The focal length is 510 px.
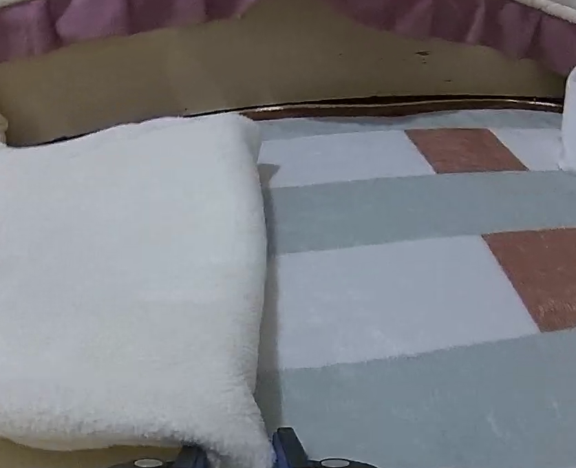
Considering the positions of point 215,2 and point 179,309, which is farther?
point 215,2

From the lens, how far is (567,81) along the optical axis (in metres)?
0.372

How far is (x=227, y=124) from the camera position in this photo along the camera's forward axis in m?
0.295

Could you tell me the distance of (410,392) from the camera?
18.3 centimetres

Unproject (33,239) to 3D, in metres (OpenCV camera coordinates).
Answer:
(-0.109, -0.001, 0.203)

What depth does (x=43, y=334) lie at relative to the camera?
0.151 metres

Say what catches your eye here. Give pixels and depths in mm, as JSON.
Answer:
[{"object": "striped sheet", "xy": [488, 290], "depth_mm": 228}, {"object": "purple frill", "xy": [84, 29], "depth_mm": 336}]

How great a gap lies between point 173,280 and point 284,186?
0.138 meters

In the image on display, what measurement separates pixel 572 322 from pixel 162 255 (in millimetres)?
183

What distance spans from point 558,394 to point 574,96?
28.9 centimetres

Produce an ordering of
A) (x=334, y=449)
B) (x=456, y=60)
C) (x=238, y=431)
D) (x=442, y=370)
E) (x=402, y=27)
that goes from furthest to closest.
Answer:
(x=456, y=60), (x=402, y=27), (x=442, y=370), (x=334, y=449), (x=238, y=431)

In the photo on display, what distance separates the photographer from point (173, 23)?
0.349 m

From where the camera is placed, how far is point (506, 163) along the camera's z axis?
0.326 m

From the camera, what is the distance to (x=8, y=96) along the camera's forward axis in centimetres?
35.9

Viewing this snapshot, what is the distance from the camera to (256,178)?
266 millimetres

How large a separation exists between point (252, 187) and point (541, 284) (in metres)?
0.151

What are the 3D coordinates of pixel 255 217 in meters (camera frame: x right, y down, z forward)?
(-0.015, -0.008, 0.237)

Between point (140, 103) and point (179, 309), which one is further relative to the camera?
point (140, 103)
